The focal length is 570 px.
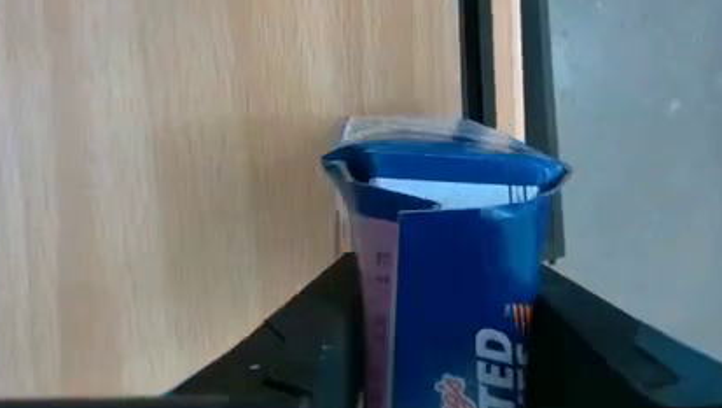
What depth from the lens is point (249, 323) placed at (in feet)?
0.68

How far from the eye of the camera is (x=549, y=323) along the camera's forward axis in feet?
0.26

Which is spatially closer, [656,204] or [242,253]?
[242,253]

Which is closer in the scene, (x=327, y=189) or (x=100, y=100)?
(x=100, y=100)

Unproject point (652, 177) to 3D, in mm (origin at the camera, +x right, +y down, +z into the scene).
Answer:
(634, -57, 1193)

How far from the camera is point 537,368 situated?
0.277 ft

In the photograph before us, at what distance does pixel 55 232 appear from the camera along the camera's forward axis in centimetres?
18.9

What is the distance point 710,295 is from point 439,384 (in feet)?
4.77

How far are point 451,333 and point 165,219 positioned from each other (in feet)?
0.47

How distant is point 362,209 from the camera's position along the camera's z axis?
7.6cm

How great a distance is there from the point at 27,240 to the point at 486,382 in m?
0.17

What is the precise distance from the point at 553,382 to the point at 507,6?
19.4 cm

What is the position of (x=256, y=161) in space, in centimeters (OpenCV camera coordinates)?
(-3.6, -1.5, 19.8)

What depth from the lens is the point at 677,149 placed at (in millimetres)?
1191

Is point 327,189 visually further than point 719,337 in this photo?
No

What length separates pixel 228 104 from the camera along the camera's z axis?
192 mm

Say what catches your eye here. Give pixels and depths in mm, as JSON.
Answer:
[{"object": "blue box", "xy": [441, 331], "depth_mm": 76}]

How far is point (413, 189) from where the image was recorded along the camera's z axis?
74 mm
